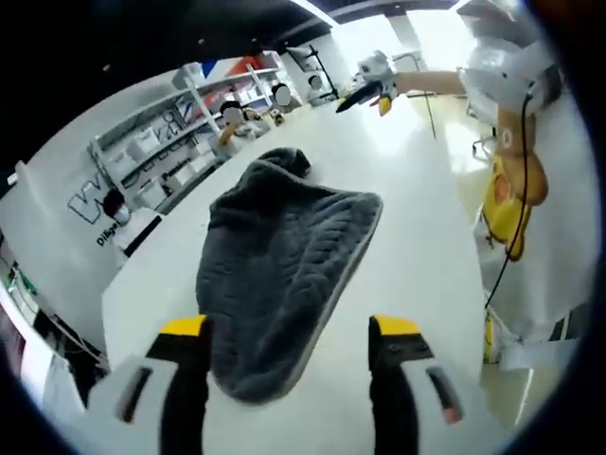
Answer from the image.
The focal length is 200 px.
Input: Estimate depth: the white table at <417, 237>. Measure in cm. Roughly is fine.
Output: Roughly 21 centimeters from the viewpoint.
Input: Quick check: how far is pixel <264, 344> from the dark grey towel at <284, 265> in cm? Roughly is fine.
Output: Roughly 10 centimeters in a straight line.
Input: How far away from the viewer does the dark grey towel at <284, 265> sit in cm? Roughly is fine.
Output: It's about 25 centimeters away.
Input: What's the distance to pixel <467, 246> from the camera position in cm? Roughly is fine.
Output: The depth is 16 centimeters.
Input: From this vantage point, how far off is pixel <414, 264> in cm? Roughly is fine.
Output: About 18 centimeters from the camera.
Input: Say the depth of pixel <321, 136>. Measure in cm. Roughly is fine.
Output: I'd estimate 73 centimeters.
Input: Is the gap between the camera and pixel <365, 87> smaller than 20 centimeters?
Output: Nope
